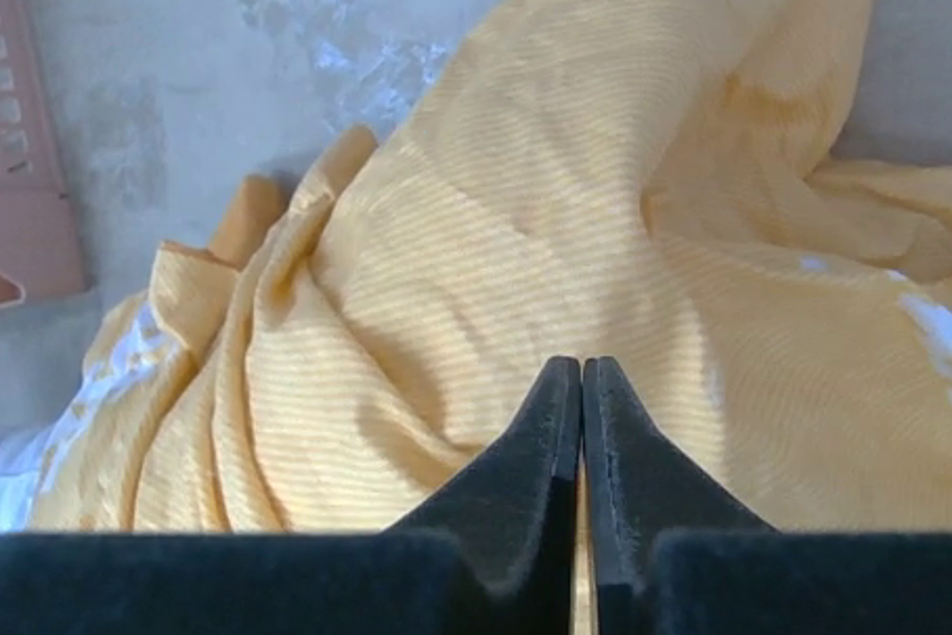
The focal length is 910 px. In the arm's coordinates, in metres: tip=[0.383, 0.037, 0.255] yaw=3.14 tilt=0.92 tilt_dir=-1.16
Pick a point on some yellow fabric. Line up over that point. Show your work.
Yellow fabric: pixel (936, 359)
Going straight down, the gripper lands at: (873, 271)
Gap right in the image ≈ 0.041 m
Gap up in the image ≈ -0.012 m
Image right, in the arm's axes = (cos(yaw), sin(yaw)) = (cos(3.14), sin(3.14)) = (-1.000, 0.002)
Image up, in the arm's axes = (-sin(yaw), cos(yaw)) = (-0.002, -1.000)
Move = gap right × image right + gap up × image up = 0.041 × (-1.000, 0.002) + (-0.012) × (-0.002, -1.000) = (-0.041, 0.012) m
Target = tip + move = (0.383, 0.037) + (-0.041, 0.012) = (0.342, 0.049) m
Distance to move = √((-0.041)² + 0.012²) = 0.043 m
Lined up already (within 0.02 m)? 0.043 ≥ 0.02, so no
